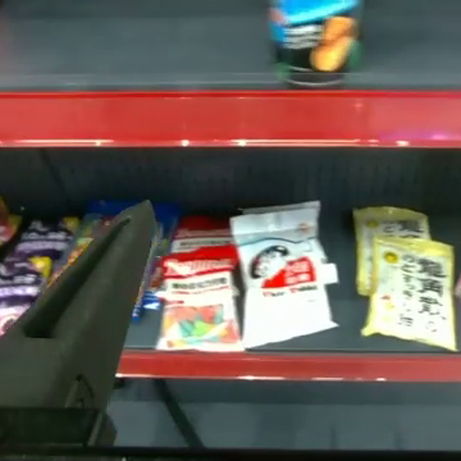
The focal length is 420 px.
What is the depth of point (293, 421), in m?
0.93
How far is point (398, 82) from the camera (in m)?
0.30
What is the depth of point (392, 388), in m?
0.98
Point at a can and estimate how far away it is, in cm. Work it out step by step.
Location: (315, 24)
Edges: (273, 44), (359, 44)
Size in pixels = 359 − 273 = 86 px
Real size ≈ 6.1 cm
Depth = focal length × real size ÷ size in pixels = 420 × 6.1 ÷ 86 = 29.8 cm
